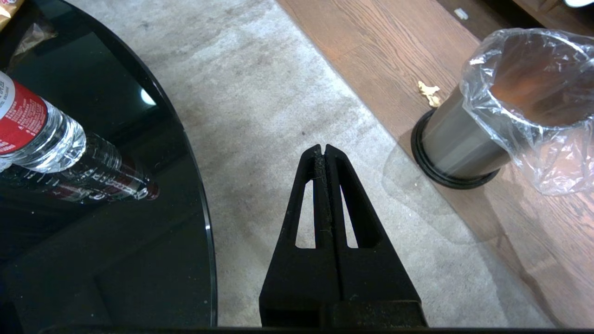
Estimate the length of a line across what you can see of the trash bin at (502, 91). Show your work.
Actual size ≈ 27.6 cm
Endpoints: (502, 30), (502, 165)
Apparent size = 165 - 30 = 135 px
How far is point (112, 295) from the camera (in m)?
0.283
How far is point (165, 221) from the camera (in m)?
0.299
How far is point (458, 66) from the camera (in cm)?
88.6
